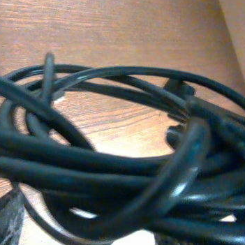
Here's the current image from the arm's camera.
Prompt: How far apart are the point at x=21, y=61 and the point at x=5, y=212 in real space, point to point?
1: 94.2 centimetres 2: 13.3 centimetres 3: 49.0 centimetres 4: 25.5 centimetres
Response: 4: 25.5 centimetres

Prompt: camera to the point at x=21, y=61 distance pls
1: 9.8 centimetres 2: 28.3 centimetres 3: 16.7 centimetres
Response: 2: 28.3 centimetres

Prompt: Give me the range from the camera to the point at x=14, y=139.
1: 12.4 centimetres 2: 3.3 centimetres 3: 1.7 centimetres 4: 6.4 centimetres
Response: 4: 6.4 centimetres

